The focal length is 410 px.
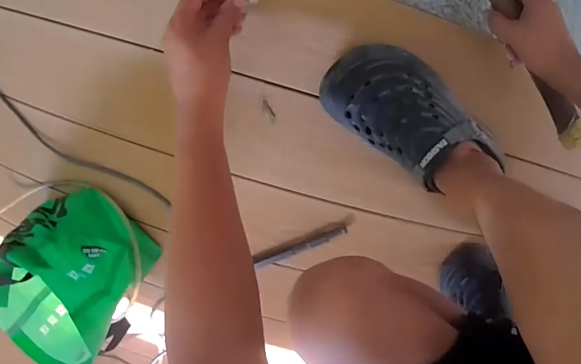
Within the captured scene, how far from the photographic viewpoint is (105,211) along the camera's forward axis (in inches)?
23.64

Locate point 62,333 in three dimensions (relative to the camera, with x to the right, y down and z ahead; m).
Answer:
(-0.400, 0.288, 0.616)

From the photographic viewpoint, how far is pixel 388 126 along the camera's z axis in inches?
18.46

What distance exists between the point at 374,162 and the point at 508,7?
28.4 cm

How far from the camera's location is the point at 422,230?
636mm

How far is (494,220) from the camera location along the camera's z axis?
0.355 meters

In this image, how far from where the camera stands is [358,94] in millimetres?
460

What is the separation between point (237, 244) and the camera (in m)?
0.377

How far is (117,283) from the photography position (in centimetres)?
53.0

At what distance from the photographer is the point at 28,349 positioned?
1.771ft

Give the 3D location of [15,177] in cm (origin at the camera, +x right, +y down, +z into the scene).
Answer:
(-52.0, 1.5, 65.0)

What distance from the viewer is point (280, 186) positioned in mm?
579

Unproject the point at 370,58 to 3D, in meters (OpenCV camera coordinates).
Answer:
(0.094, -0.142, 0.455)
